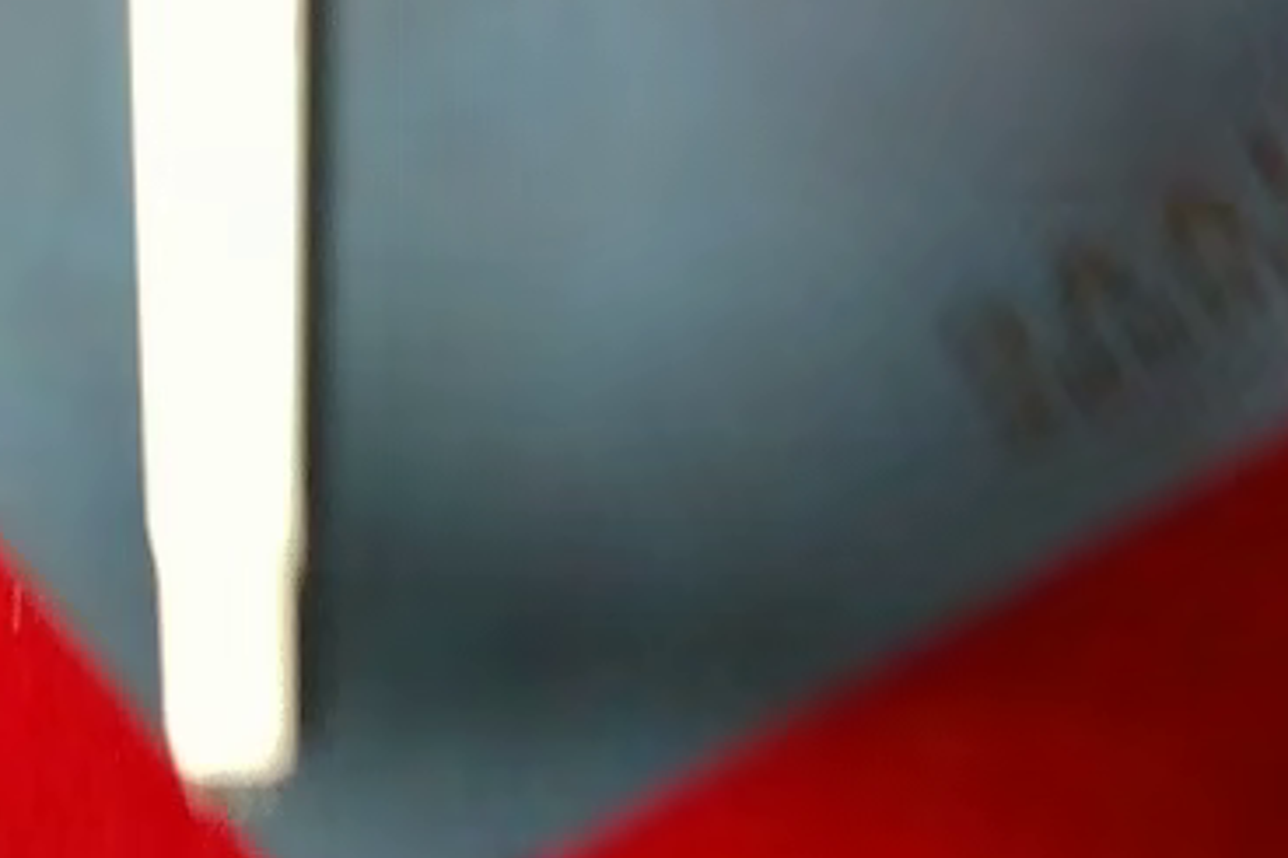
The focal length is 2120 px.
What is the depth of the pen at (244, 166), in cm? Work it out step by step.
True size ~ 1.8 cm
Opposite edges: (134, 166), (306, 166)
Size in pixels = 306 - 134 = 172 px
Depth = focal length * true size / size in pixels = 2120 * 1.8 / 172 = 22.2 cm
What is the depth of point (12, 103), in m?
0.22
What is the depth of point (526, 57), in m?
0.22
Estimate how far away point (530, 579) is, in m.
0.24
